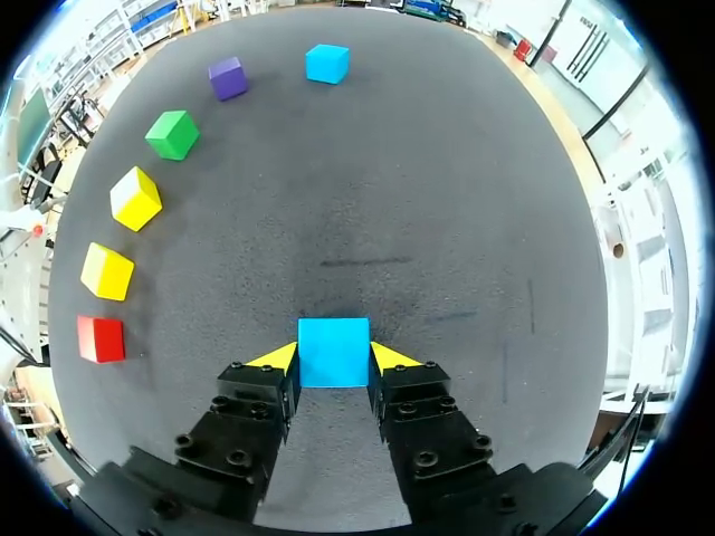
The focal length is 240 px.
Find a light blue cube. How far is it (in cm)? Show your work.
Position in the image: (333, 352)
Endpoints: (298, 353), (369, 353)
Span in the image = 369 − 298 = 71 px
Actual span ≈ 2.9 cm
Distance = focal length × actual span ÷ span in the image = 240 × 2.9 ÷ 71 = 9.8 cm
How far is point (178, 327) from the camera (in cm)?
11.6
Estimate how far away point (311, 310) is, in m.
0.12
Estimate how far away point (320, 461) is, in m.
0.10
